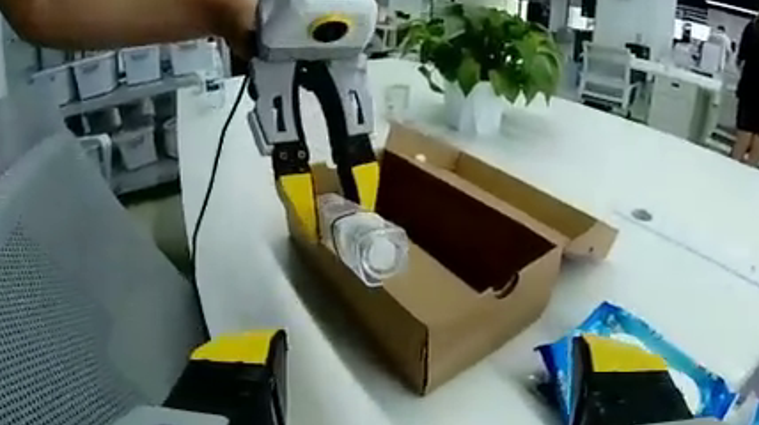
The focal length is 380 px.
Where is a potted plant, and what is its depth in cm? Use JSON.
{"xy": [495, 59], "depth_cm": 76.6}
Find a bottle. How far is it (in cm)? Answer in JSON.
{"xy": [366, 241], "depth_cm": 17.4}
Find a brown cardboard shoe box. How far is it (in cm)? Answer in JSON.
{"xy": [492, 236], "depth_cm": 37.6}
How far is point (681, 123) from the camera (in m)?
2.62
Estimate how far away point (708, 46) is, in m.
3.86
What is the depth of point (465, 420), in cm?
24.0
